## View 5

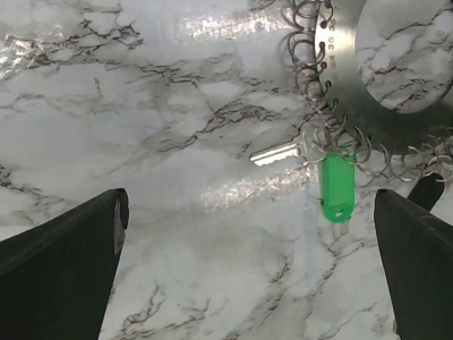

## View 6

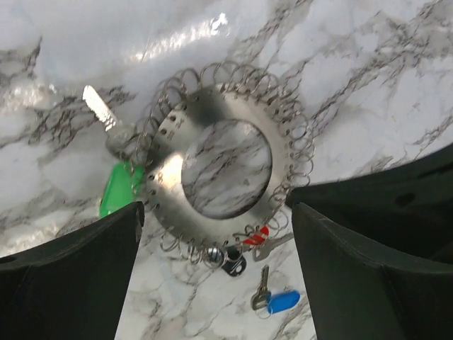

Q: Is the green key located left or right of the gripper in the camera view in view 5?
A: Right.
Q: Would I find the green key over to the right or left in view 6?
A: Left.
